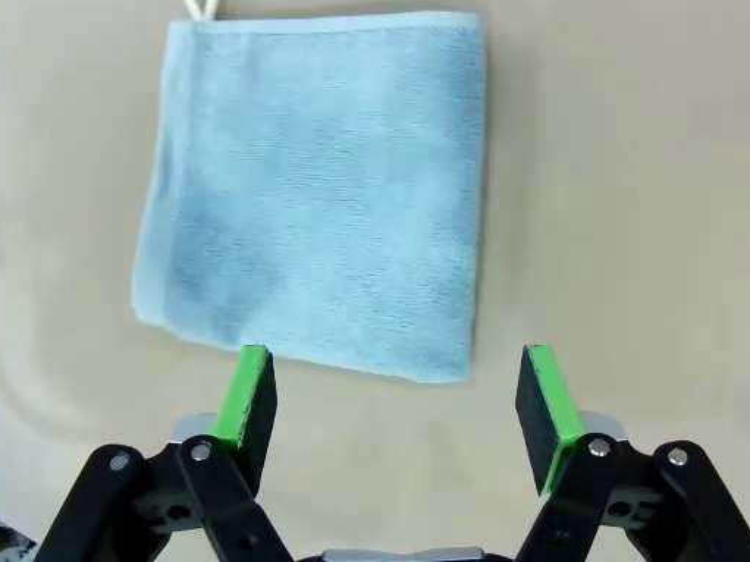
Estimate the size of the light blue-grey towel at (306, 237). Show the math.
Real size ≈ 18.3 cm
Edges: (298, 359), (322, 19)
Apparent size = sqrt((322 - 298)^2 + (359 - 19)^2) = 341 px
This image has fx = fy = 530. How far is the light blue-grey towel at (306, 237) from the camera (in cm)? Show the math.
Distance = focal length * real size / apparent size = 530 * 18.3 / 341 = 28.4 cm
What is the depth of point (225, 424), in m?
0.108
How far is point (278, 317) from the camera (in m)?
0.291
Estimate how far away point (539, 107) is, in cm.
23.7
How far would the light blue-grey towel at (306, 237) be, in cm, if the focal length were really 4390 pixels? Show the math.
Distance = focal length * real size / apparent size = 4390 * 18.3 / 341 = 235.6 cm
